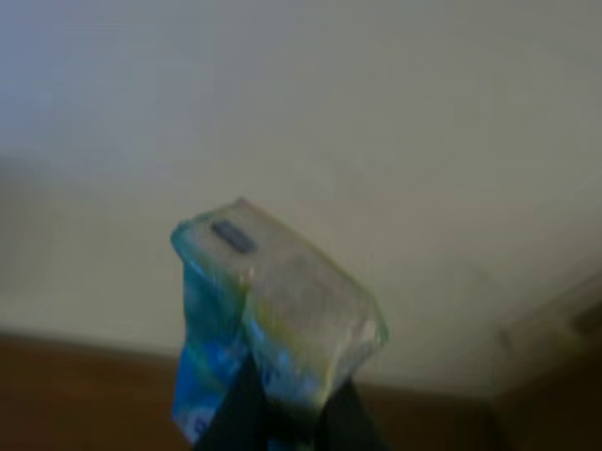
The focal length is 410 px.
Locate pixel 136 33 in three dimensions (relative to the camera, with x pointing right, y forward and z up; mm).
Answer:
(-65, 158, 76)

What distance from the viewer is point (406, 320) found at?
0.38 m

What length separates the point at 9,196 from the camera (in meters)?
0.19

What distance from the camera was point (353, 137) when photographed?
0.22m

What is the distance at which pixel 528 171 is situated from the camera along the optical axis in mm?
281

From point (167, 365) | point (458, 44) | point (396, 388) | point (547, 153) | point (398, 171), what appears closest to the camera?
point (458, 44)

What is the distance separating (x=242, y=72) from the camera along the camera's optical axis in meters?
0.18

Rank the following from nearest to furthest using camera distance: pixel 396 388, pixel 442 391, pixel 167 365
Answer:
pixel 167 365, pixel 396 388, pixel 442 391

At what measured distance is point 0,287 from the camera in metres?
0.23

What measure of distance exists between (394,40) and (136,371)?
280mm

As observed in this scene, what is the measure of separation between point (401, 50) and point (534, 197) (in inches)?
6.96

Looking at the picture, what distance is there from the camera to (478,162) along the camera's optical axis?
0.858ft

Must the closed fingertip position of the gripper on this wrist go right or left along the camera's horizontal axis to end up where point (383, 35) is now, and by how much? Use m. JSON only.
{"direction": "right", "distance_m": 0.040}

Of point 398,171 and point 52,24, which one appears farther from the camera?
point 398,171

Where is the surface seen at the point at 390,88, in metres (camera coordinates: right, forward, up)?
(0.045, 0.207, 0.070)

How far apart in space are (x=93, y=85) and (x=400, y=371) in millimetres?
423

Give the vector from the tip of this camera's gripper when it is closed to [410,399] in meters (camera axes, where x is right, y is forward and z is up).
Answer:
(0.144, 0.433, -0.190)

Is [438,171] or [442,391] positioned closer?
[438,171]

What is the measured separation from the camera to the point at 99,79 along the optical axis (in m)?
0.17

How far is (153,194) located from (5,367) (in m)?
0.15

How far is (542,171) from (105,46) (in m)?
0.28

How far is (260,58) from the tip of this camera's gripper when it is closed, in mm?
137

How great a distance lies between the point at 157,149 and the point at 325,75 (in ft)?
0.29

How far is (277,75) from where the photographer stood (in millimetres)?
186

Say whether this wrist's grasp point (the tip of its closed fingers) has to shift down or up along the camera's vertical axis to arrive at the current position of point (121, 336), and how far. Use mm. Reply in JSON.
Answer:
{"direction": "down", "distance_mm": 45}

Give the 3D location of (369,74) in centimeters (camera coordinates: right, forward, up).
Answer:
(3.3, 19.8, 7.4)
